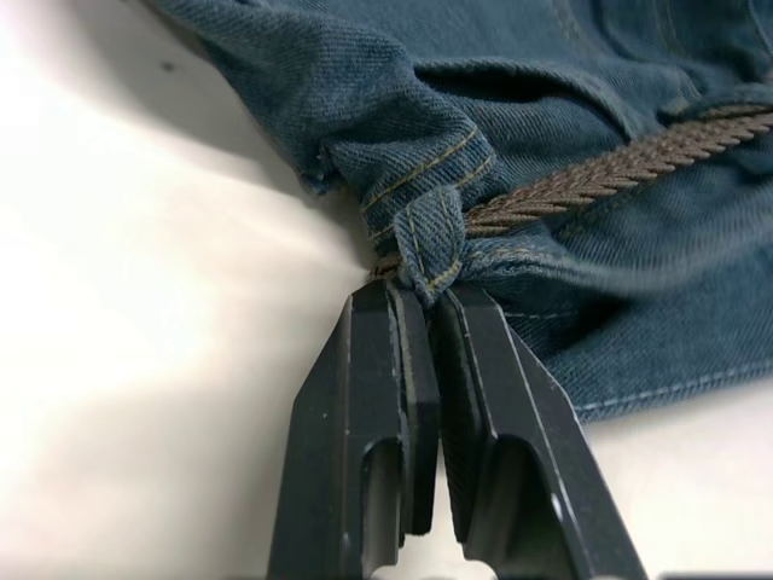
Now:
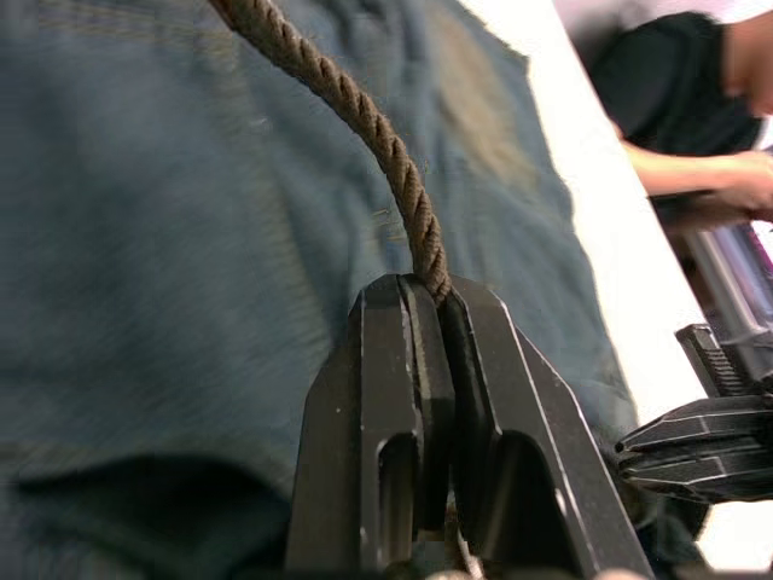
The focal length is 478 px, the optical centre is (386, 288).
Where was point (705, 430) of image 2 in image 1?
out of view
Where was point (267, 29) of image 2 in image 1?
moved
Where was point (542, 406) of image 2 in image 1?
on the gripper
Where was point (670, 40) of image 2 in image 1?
out of view
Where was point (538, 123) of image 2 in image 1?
out of view
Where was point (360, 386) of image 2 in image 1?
on the gripper
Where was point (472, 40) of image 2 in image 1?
out of view
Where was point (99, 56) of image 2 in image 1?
out of view
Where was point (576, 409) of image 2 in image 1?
on the gripper
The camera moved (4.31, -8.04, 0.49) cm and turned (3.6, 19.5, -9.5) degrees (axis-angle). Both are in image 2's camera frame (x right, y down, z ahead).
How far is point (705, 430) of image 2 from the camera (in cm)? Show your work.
Match in image 1: out of view, so can't triangulate
Depth ≈ 19.5 cm
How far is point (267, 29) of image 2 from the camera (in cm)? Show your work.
Match in image 1: it moved, so can't triangulate
Depth ≈ 7.7 cm
